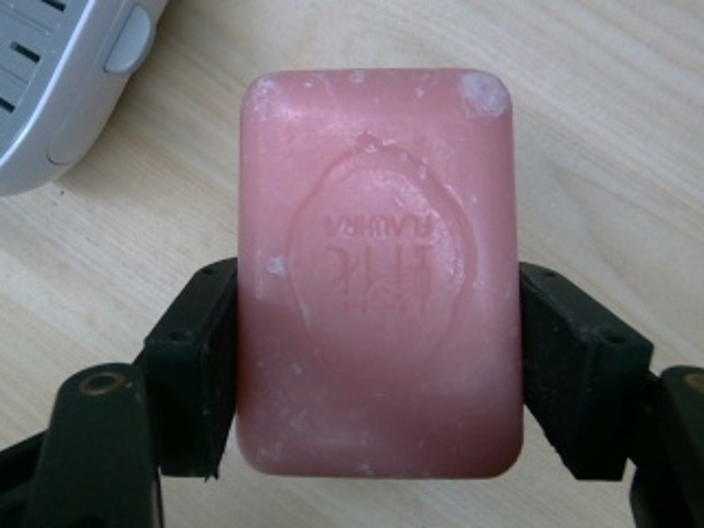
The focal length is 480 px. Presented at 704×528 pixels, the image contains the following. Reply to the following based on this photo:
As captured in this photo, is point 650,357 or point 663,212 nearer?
point 650,357

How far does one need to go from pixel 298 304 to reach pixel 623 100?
0.475 feet

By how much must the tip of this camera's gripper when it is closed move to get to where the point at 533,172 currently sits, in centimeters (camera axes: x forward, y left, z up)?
(5.6, -5.9, 3.8)

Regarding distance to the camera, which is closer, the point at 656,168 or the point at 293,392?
the point at 293,392

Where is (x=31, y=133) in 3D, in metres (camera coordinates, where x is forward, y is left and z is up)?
(0.125, 0.087, 0.036)

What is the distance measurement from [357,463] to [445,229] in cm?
4.4

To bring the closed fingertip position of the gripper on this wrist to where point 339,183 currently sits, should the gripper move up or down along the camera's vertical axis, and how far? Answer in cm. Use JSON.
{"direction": "up", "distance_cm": 2.1}

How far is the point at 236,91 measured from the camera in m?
0.171

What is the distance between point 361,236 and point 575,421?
0.045m

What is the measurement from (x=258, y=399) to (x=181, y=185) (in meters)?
0.113

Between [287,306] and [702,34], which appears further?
[702,34]

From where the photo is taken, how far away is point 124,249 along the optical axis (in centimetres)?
17.5

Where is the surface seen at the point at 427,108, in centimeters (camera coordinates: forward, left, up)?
(8.5, -1.3, 2.7)

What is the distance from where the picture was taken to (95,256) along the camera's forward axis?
17.6 centimetres

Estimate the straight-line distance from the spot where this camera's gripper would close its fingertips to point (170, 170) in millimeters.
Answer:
102

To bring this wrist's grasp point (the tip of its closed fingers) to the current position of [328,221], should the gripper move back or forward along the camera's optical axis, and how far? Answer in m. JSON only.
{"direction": "back", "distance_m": 0.028}

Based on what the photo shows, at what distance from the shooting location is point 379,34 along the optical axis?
16.8 cm

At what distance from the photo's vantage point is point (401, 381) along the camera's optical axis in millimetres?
84

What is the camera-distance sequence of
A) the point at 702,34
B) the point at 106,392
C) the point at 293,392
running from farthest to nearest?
the point at 702,34, the point at 293,392, the point at 106,392

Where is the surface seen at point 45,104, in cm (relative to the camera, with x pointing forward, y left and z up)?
(12.4, 8.3, 4.3)

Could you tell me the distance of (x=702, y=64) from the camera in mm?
164

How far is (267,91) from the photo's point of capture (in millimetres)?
86

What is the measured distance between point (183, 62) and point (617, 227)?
0.539 ft

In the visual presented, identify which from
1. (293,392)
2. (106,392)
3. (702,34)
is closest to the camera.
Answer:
(106,392)

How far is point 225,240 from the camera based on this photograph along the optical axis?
0.174m

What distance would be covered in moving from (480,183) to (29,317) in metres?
0.177

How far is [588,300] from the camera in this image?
8.2 cm
